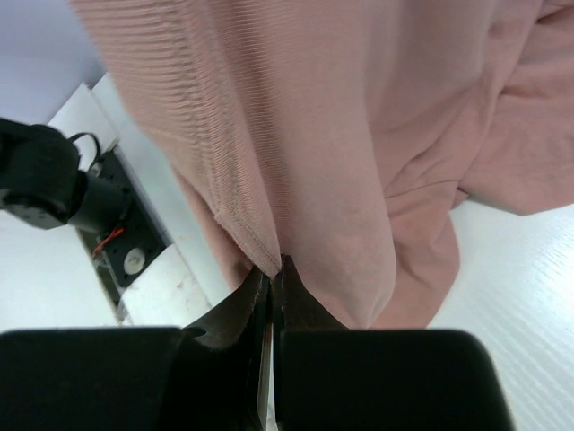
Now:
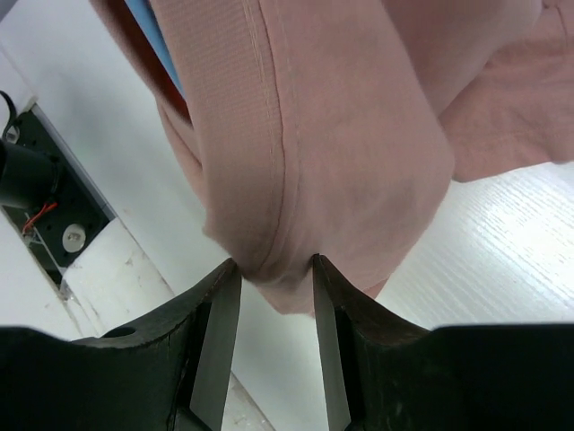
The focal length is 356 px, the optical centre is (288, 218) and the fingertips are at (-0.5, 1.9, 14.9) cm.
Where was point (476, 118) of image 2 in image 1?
[531, 147]
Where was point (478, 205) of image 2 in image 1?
[538, 239]
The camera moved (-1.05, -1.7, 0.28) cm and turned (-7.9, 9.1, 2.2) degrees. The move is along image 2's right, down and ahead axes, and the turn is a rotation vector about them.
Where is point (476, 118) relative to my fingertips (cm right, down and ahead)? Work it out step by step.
Match in image 1: (531, 147)
Lens distortion: small
Corrected for the turn = (531, 147) rotated by (7.9, -9.1, -2.2) degrees = (459, 95)
Disparity in y = 95 - 118 = -23 px
Pixels from centre = 95 - 218 = -123 px
Depth = (focal length · move down - pixels from centre · move ahead) / disparity = (356 · (-1.7) - (-123) · 0.28) / (-23) = (-605.2 - (-34.44)) / (-23) = -570.76 / (-23) = 24.8 cm
Right of the camera ≈ 13.3 cm
Down from the camera ≈ -7.0 cm
Offset = (right, down, depth) - fingertips = (13.3, -7.0, 24.8) - (-0.5, 1.9, 14.9) = (13.8, -8.9, 9.9) cm
Would the fingertips close on that exact spot? no
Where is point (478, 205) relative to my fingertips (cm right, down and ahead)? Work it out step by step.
Match in image 1: (538, 239)
Lens distortion: small
Corrected for the turn = (538, 239) rotated by (7.9, -9.1, -2.2) degrees = (462, 182)
Disparity in y = 182 - 205 = -23 px
Pixels from centre = 182 - 218 = -36 px
Depth = (focal length · move down - pixels from centre · move ahead) / disparity = (356 · (-1.7) - (-36) · 0.28) / (-23) = (-605.2 - (-10.08)) / (-23) = -595.12 / (-23) = 25.9 cm
Right of the camera ≈ 14.0 cm
Down from the camera ≈ -0.9 cm
Offset = (right, down, depth) - fingertips = (14.0, -0.9, 25.9) - (-0.5, 1.9, 14.9) = (14.5, -2.8, 11.0) cm
Would the fingertips close on that exact spot? no
